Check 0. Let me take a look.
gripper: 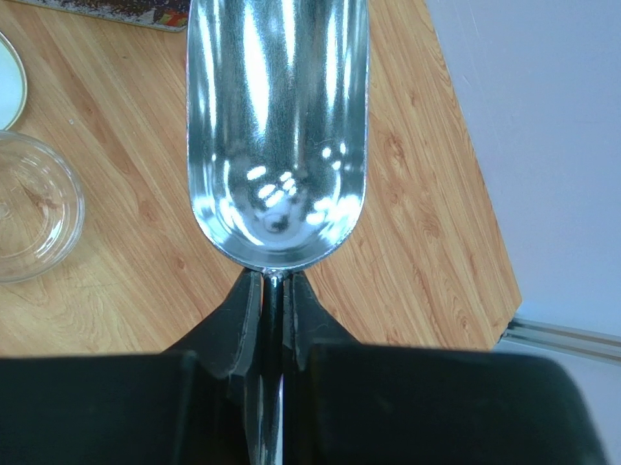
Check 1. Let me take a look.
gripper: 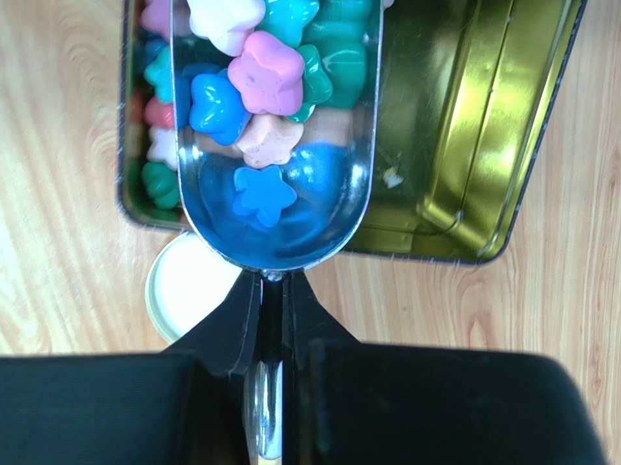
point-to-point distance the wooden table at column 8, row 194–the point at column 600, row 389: 16.0 inches
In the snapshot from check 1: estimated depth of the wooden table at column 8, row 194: 8.3 inches
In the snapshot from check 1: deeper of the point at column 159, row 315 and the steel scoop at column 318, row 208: the point at column 159, row 315
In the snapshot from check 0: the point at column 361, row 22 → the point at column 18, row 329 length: 11.0 inches
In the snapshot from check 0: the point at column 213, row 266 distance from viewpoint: 13.9 inches
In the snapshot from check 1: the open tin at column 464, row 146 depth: 9.0 inches
